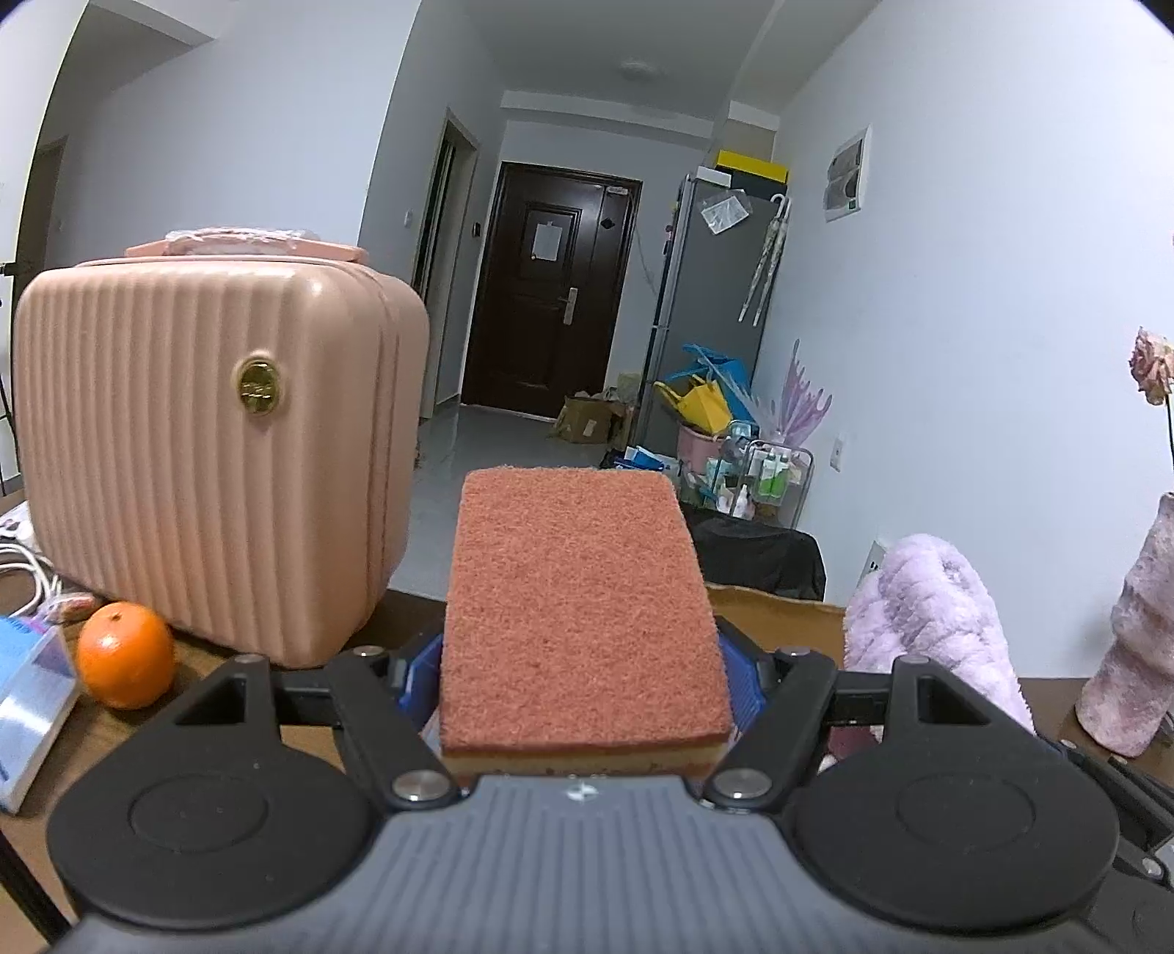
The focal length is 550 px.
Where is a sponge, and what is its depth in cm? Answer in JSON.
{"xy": [580, 660], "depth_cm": 12.1}
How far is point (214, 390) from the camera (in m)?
0.22
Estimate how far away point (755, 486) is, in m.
1.76
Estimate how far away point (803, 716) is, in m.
0.08
